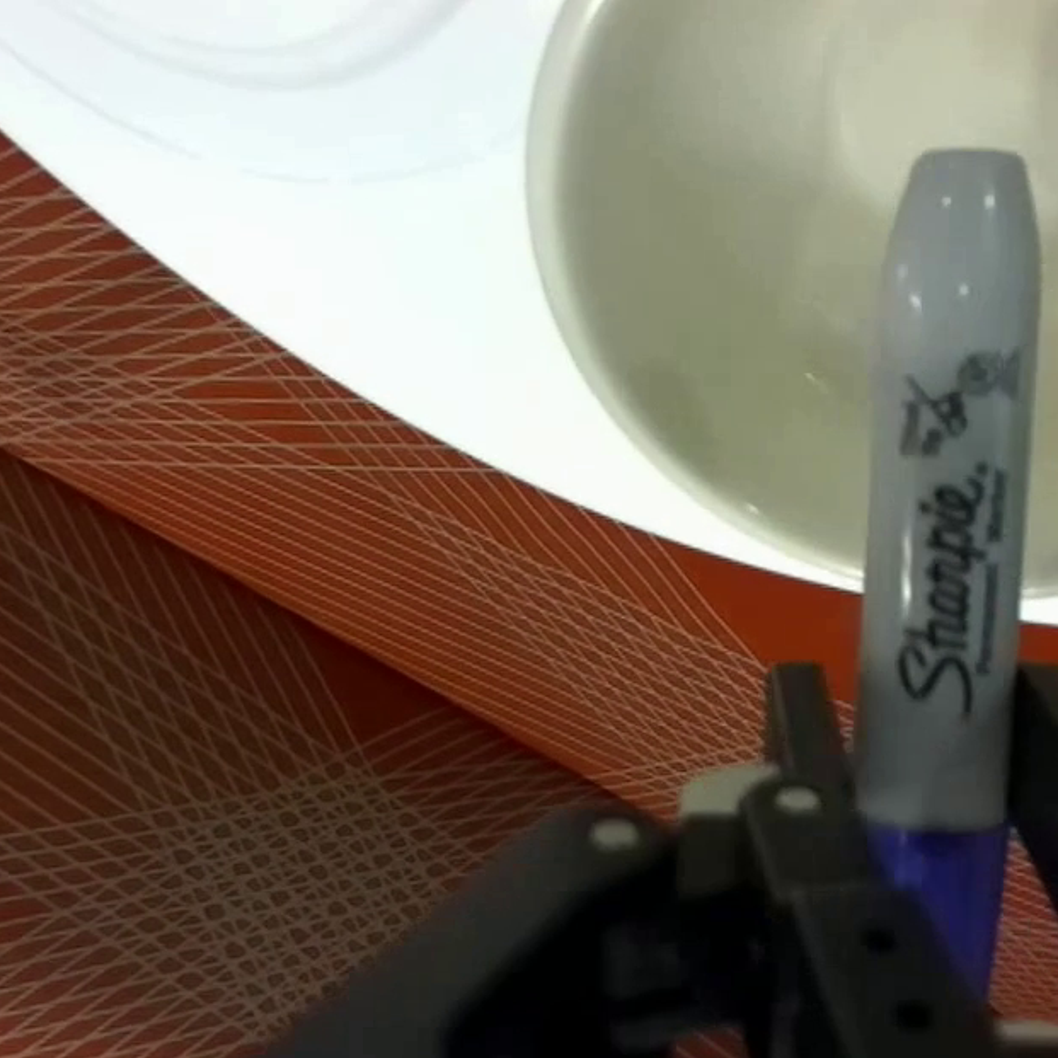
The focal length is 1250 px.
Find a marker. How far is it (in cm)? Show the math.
Pixel: (960, 275)
Opposite edges: (865, 564), (1022, 575)
Apparent size = √((1022 - 865)² + (575 - 564)²) = 157 px
True size ≈ 1.9 cm
Distance from the camera = focal length · true size / apparent size = 1250 · 1.9 / 157 = 15.1 cm
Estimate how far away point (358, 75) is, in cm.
24.7
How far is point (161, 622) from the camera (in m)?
0.82
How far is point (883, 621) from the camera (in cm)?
15.9
